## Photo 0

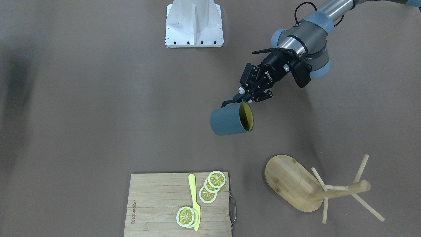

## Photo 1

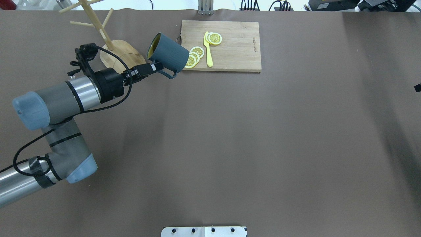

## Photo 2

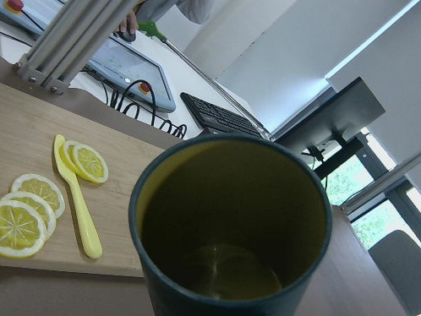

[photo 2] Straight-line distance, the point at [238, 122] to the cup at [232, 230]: 124.8 centimeters.
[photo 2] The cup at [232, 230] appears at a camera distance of 21.9 centimeters.
